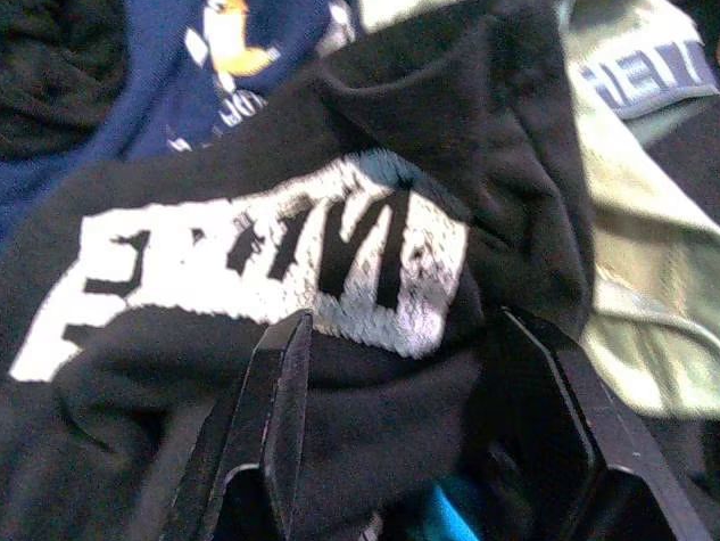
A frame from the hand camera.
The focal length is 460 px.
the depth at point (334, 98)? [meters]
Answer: 0.126 m.
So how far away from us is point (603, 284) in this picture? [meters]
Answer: 0.125 m.
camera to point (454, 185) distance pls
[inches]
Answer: 4.4 in.
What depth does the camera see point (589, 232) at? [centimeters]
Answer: 10.7 cm.
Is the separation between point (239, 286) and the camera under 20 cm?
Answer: Yep.
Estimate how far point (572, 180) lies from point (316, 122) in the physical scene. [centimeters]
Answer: 7.5 cm.
